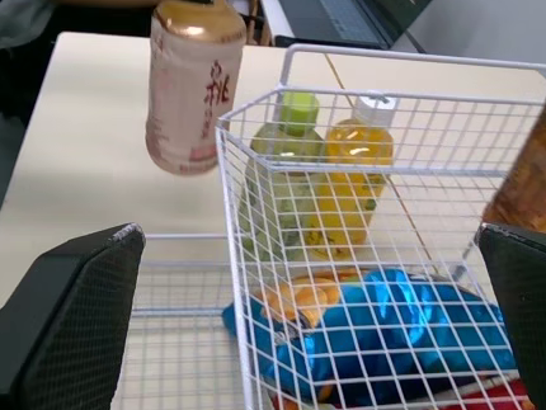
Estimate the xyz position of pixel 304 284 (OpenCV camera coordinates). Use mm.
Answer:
(19, 49, 304)

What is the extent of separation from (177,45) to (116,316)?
0.25 metres

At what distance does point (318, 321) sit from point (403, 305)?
0.179 ft

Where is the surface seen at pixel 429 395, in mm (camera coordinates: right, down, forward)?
(82, 100, 260)

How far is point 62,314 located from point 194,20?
0.27 m

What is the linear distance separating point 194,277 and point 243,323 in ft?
0.73

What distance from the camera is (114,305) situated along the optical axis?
3.35 inches

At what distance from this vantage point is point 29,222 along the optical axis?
413mm

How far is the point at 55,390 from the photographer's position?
0.06 m

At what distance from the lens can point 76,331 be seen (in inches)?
2.71

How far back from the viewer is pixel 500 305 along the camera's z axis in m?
0.10

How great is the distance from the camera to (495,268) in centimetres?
9.7

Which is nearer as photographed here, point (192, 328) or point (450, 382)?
point (450, 382)

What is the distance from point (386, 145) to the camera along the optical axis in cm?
37.0

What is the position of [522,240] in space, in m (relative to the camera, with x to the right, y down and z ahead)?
(0.045, 0.006, 0.088)

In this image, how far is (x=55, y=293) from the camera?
0.07 metres

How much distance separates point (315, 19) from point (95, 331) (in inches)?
42.87

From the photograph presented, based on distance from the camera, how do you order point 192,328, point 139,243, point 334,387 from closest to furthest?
point 139,243 → point 334,387 → point 192,328

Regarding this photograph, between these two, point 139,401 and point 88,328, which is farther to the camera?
point 139,401

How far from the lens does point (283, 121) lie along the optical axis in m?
0.34

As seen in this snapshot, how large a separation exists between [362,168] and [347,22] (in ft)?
2.81

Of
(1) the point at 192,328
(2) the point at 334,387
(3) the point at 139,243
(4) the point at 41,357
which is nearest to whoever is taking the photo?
(4) the point at 41,357

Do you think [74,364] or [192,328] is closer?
[74,364]
